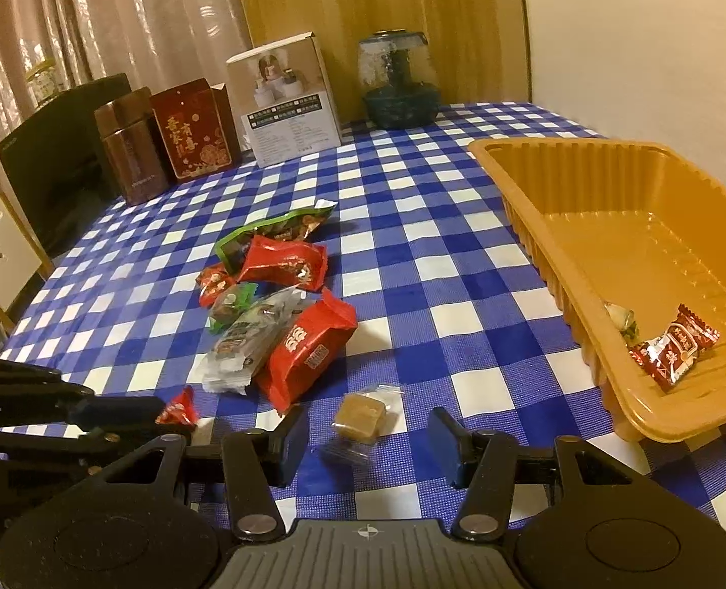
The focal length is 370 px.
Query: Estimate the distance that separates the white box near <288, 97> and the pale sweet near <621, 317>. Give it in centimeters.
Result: 49.9cm.
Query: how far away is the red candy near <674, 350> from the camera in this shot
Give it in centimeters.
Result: 15.3cm.
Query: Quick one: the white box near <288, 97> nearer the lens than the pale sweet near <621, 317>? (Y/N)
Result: N.
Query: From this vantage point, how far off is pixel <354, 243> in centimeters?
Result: 31.4cm.
